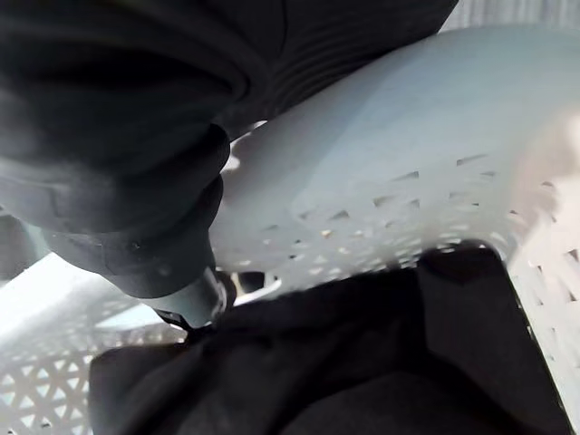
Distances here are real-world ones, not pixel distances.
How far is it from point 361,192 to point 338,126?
0.080ft

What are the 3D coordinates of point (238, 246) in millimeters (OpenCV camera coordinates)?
(-16, 6, 101)

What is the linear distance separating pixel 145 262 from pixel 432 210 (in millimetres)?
92

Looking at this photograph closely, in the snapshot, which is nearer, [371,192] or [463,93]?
[463,93]

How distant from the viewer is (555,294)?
0.10 meters

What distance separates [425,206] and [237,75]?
0.244ft

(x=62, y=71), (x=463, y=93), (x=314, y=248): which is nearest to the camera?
(x=62, y=71)

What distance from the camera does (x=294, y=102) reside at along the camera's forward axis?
6.9cm

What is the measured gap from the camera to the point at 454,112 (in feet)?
0.21

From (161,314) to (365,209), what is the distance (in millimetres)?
77

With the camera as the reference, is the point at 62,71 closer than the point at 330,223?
Yes

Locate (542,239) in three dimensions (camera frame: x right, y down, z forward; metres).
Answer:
(0.093, 0.004, 0.097)

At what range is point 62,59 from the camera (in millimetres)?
31

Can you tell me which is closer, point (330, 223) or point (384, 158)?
point (384, 158)

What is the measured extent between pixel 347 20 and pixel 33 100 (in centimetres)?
5.0

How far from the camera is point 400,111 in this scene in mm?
64

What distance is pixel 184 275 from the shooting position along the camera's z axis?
76 mm

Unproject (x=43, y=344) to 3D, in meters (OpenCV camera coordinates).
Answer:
(-0.130, 0.063, 0.147)

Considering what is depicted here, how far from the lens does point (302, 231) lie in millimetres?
97

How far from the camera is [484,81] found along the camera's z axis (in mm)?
58

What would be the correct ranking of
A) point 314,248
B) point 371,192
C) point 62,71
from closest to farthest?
1. point 62,71
2. point 371,192
3. point 314,248

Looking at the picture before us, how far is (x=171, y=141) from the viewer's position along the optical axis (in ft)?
0.16

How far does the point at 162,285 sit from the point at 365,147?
6.6cm
